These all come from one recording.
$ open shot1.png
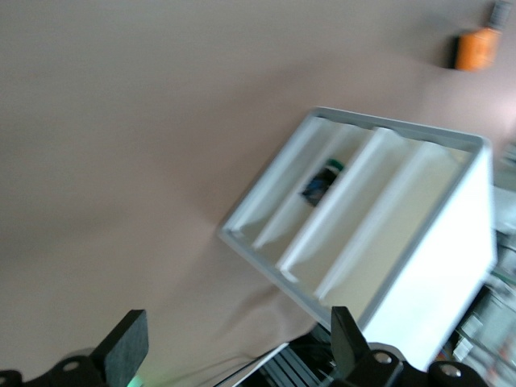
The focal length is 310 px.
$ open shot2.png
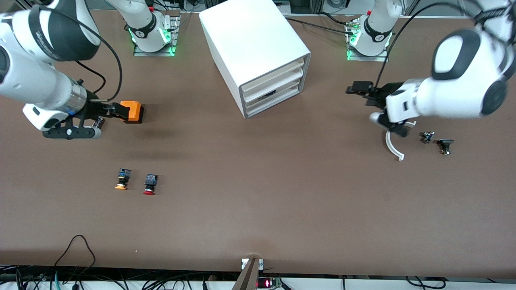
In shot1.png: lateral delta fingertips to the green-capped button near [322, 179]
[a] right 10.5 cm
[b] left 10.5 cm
a
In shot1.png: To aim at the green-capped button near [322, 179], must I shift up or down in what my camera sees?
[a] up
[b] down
a
